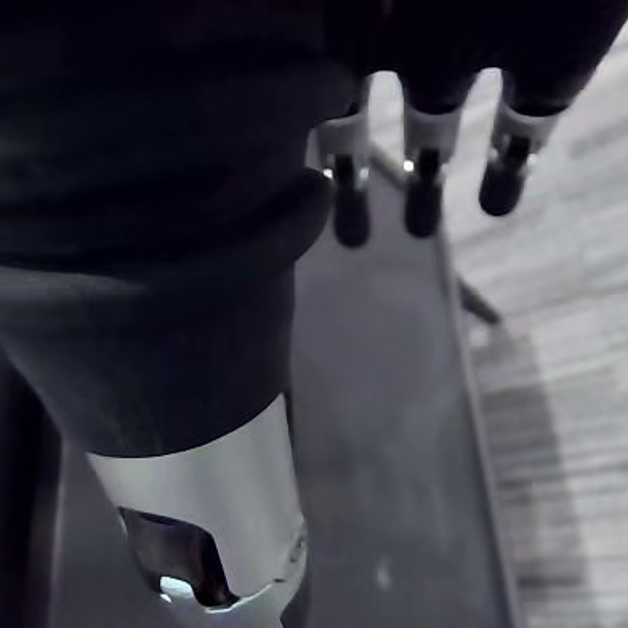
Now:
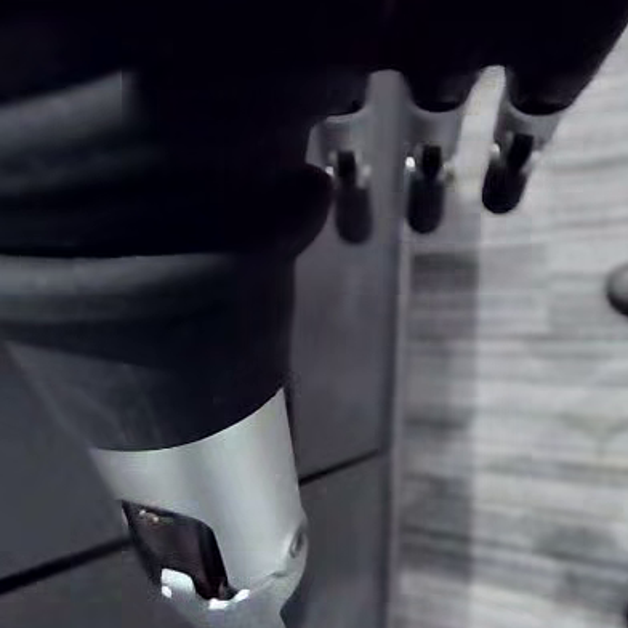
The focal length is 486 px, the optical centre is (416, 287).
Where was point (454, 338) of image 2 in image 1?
[540, 481]
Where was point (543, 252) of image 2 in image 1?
[611, 375]
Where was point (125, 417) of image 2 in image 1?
on the gripper
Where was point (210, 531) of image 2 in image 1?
on the gripper
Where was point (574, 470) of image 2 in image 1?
out of view
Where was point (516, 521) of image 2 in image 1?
out of view
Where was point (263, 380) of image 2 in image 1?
on the gripper
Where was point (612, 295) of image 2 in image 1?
out of view
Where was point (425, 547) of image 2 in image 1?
out of view
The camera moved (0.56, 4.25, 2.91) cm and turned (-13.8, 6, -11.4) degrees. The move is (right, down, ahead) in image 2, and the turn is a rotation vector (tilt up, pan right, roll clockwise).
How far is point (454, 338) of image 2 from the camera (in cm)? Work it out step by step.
Same point in image 1: (540, 481)
Lens distortion: small
With the camera's turn undone = (540, 481) rotated by (13.8, -6, 11.4) degrees = (455, 367)
Parallax in y = 367 - 338 = 29 px
Pixels from centre = 367 - 287 = 80 px
Depth = (focal length * move down - pixels from centre * move ahead) / parallax = (486 * 4.25 - 80 * 2.91) / 29 = (2065.5 - 232.8) / 29 = 1832.7 / 29 = 63.2 cm
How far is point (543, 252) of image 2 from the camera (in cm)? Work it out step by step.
Same point in image 1: (611, 375)
Lens distortion: small
With the camera's turn undone = (611, 375) rotated by (13.8, -6, 11.4) degrees = (542, 286)
Parallax in y = 286 - 252 = 34 px
Pixels from centre = 286 - 287 = -1 px
Depth = (focal length * move down - pixels from centre * move ahead) / parallax = (486 * 4.25 - (-1) * 2.91) / 34 = (2065.5 - (-2.91)) / 34 = 2068.41 / 34 = 60.8 cm
